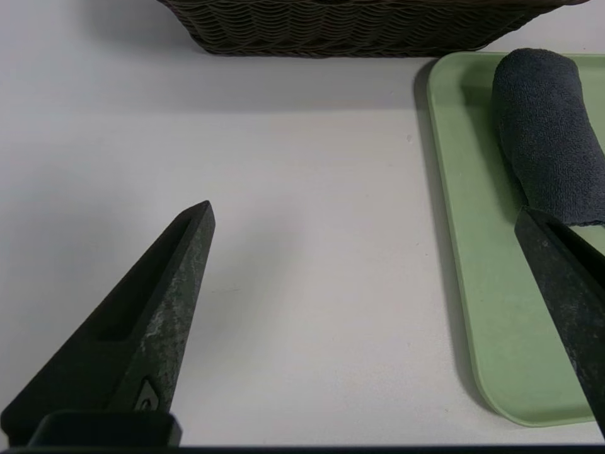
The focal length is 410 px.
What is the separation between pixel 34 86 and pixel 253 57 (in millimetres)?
156

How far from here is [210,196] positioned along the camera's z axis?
279 millimetres

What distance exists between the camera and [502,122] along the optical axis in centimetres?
28.2

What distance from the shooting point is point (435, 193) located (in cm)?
28.6

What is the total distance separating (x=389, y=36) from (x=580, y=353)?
261 millimetres

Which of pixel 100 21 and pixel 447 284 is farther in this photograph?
pixel 100 21

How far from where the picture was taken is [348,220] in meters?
0.28

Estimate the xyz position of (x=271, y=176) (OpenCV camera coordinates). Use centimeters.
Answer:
(-2.1, -3.5, 28.5)

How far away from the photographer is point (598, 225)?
0.854ft

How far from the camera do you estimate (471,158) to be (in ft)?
0.96

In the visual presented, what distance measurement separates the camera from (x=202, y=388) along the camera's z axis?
0.24m

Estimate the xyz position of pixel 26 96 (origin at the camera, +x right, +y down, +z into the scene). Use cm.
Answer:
(-19.3, -9.2, 29.8)

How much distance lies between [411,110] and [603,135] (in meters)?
0.16

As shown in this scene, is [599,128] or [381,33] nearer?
[381,33]

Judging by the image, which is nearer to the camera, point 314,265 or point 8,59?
point 314,265

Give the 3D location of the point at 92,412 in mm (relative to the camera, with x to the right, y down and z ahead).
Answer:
(-30, 27, 60)

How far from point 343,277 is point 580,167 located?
0.546ft

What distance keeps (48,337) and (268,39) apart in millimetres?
237

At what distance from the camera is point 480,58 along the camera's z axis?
31.3cm

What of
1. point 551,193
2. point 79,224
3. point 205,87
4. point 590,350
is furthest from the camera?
point 205,87

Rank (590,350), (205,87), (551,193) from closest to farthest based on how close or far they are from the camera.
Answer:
1. (590,350)
2. (551,193)
3. (205,87)

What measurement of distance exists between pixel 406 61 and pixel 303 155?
0.12 m

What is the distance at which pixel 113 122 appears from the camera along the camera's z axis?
0.965 feet
